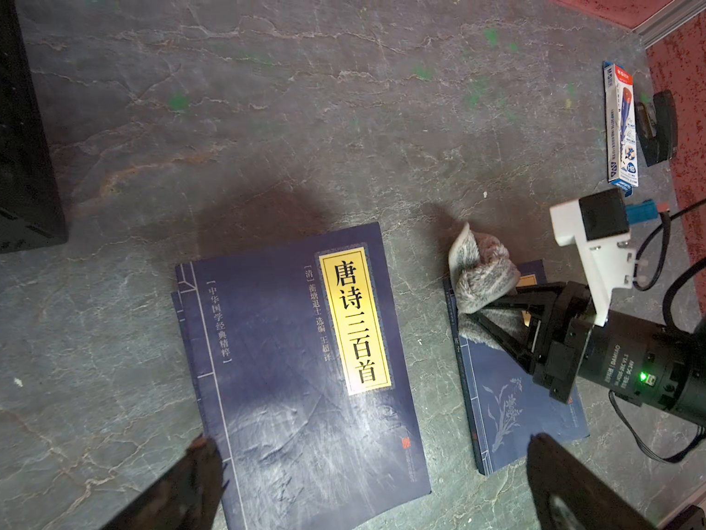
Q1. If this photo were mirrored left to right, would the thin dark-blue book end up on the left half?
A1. yes

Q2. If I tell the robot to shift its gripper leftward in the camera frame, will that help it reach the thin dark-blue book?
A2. no

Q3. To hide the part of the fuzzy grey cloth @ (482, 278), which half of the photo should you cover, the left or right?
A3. right

